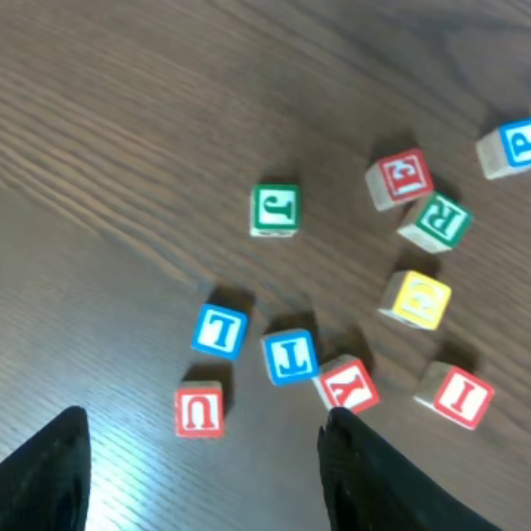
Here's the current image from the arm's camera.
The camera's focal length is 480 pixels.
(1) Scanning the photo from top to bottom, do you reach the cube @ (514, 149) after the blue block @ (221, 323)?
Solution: no
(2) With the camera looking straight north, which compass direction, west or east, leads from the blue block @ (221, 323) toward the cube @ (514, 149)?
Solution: east
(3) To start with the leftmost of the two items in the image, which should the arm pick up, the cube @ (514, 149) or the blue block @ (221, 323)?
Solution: the blue block
